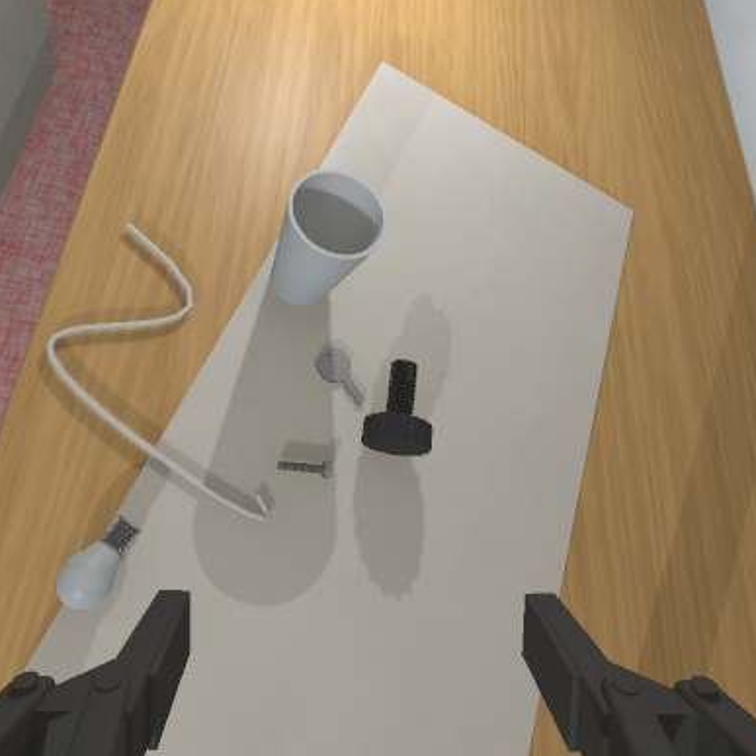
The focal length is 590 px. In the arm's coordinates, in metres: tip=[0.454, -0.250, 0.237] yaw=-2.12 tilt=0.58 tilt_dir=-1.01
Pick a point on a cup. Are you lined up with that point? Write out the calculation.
Cup: pixel (331, 225)
Going straight down, the gripper lands at: (220, 593)
Error right in the image ≈ 0.052 m
Error up in the image ≈ 0.244 m
Image right, in the arm's axes = (cos(yaw), sin(yaw)) = (cos(-2.12), sin(-2.12)) = (-0.522, -0.853)
Image up, in the arm's axes = (-sin(yaw), cos(yaw)) = (0.853, -0.522)
Move = error right × image right + error up × image up = 0.052 × (-0.522, -0.853) + 0.244 × (0.853, -0.522) = (0.181, -0.172) m
New position = tip + move = (0.454, -0.250) + (0.181, -0.172) = (0.635, -0.422) m
Length of the move = √(0.181² + (-0.172)²) = 0.250 m
Lined up (within 0.02 m)? 0.250 ≥ 0.02, so no
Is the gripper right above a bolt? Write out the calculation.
Bolt: pixel (307, 467)
Going straight down, the gripper lands at: (220, 593)
Error right in the image ≈ 0.050 m
Error up in the image ≈ 0.077 m
Image right, in the arm's axes = (cos(yaw), sin(yaw)) = (cos(-2.12), sin(-2.12)) = (-0.522, -0.853)
Image up, in the arm's axes = (-sin(yaw), cos(yaw)) = (0.853, -0.522)
Move = error right × image right + error up × image up = 0.050 × (-0.522, -0.853) + 0.077 × (0.853, -0.522) = (0.040, -0.083) m
New position = tip + move = (0.454, -0.250) + (0.040, -0.083) = (0.494, -0.333) m
Length of the move = √(0.040² + (-0.083)²) = 0.092 m
Lined up (within 0.02 m)? 0.092 ≥ 0.02, so no
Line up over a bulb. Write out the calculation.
Bulb: pixel (94, 569)
Going straight down, the gripper lands at: (220, 593)
Error right in the image ≈ -0.072 m
Error up in the image ≈ 0.013 m
Image right, in the arm's axes = (cos(yaw), sin(yaw)) = (cos(-2.12), sin(-2.12)) = (-0.522, -0.853)
Image up, in the arm's axes = (-sin(yaw), cos(yaw)) = (0.853, -0.522)
Move = error right × image right + error up × image up = -0.072 × (-0.522, -0.853) + 0.013 × (0.853, -0.522) = (0.049, 0.055) m
New position = tip + move = (0.454, -0.250) + (0.049, 0.055) = (0.503, -0.195) m
Length of the move = √(0.049² + 0.055²) = 0.074 m
Lined up already (within 0.02 m)? 0.074 ≥ 0.02, so no
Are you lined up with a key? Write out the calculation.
Key: pixel (336, 370)
Going straight down, the gripper lands at: (220, 593)
Error right in the image ≈ 0.072 m
Error up in the image ≈ 0.149 m
Image right, in the arm's axes = (cos(yaw), sin(yaw)) = (cos(-2.12), sin(-2.12)) = (-0.522, -0.853)
Image up, in the arm's axes = (-sin(yaw), cos(yaw)) = (0.853, -0.522)
Move = error right × image right + error up × image up = 0.072 × (-0.522, -0.853) + 0.149 × (0.853, -0.522) = (0.090, -0.139) m
New position = tip + move = (0.454, -0.250) + (0.090, -0.139) = (0.544, -0.389) m
Length of the move = √(0.090² + (-0.139)²) = 0.166 m
Lined up (within 0.02 m)? 0.166 ≥ 0.02, so no
